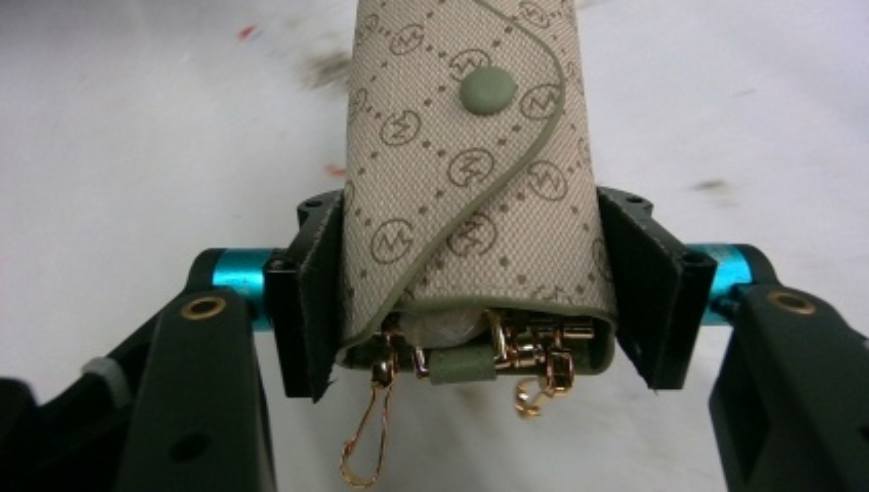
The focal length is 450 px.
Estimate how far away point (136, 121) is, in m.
0.180
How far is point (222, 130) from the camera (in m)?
0.177
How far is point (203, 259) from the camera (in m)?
0.085
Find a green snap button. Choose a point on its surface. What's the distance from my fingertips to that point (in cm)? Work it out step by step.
Where the fingertips would meet: at (469, 271), depth ≈ 11.2 cm
Green snap button: at (486, 91), depth ≈ 9.1 cm
Forward = object depth - fingertip depth = 9.1 - 11.2 = -2.1 cm
Right of the fingertips ≈ 0.2 cm
Down from the fingertips ≈ -3.8 cm
Total distance = sqrt(forward^2 + right^2 + down^2) = sqrt((-2.1)^2 + 0.2^2 + (-3.8)^2) = 4.3 cm
